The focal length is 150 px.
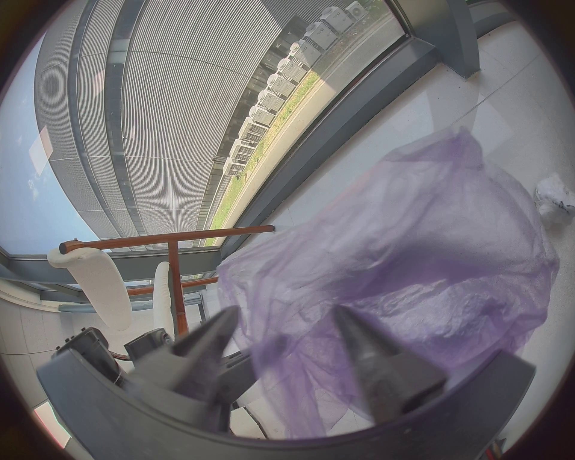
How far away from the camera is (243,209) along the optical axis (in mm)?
732

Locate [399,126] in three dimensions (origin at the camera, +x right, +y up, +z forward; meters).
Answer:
(0.249, 0.227, 0.253)

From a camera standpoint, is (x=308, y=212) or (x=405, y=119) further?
(x=308, y=212)

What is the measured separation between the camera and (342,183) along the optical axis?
1.257ft

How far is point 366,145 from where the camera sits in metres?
0.322

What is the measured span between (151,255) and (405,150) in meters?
1.291

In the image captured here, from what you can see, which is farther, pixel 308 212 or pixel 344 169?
pixel 308 212

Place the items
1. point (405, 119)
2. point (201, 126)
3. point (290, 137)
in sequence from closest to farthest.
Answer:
1. point (405, 119)
2. point (201, 126)
3. point (290, 137)

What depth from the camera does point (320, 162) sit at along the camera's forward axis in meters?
0.420

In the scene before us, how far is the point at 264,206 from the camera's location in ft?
1.937

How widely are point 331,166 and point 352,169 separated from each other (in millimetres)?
67

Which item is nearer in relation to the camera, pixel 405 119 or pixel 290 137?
pixel 405 119

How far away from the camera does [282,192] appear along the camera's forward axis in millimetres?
522

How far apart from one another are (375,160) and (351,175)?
2.82 inches

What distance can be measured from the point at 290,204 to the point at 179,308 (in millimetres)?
489

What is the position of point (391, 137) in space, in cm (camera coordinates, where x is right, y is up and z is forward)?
(23.5, 20.6, 27.2)

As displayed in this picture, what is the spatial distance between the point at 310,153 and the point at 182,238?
45.5 cm

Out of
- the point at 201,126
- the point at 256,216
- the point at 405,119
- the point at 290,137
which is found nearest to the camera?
the point at 405,119

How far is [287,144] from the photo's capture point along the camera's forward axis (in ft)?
1.457

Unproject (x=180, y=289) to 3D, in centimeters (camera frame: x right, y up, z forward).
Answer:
(-31.8, -17.6, 39.3)

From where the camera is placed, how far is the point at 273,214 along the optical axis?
2.059ft

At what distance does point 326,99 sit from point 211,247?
3.609 feet

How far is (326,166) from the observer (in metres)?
0.419
